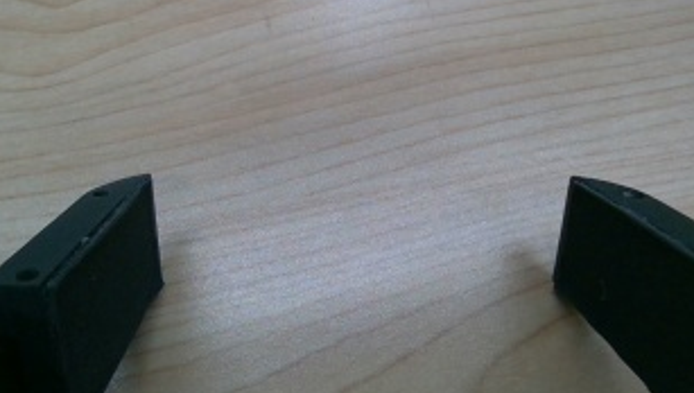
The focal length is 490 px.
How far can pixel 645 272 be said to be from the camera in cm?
7.3

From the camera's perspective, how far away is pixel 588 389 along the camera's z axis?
3.83 inches

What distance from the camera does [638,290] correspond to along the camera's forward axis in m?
0.07

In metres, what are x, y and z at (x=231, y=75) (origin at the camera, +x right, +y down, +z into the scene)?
(-0.030, -0.031, 0.123)

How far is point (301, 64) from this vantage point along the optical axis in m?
0.13

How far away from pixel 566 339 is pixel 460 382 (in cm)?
2.4

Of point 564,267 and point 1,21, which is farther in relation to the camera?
point 1,21

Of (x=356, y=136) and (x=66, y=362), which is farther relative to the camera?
(x=356, y=136)

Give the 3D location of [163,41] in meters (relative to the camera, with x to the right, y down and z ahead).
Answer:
(-0.049, -0.041, 0.126)

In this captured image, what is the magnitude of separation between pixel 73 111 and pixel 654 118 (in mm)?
144

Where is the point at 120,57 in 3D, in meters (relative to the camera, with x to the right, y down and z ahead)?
(-0.060, -0.037, 0.123)

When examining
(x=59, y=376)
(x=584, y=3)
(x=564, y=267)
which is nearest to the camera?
(x=59, y=376)

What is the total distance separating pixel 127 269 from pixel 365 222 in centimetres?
5.1

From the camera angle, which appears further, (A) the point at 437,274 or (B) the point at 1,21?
(B) the point at 1,21

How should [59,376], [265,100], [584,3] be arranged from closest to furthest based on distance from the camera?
[59,376] < [265,100] < [584,3]

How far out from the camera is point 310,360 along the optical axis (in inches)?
3.77

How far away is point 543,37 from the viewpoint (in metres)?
0.14

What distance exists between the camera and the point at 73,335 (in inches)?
2.50

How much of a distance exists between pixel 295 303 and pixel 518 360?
0.04m

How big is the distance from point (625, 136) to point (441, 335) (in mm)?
69

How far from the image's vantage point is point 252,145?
0.12m

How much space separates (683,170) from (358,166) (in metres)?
0.08

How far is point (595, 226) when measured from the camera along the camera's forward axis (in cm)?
8.2
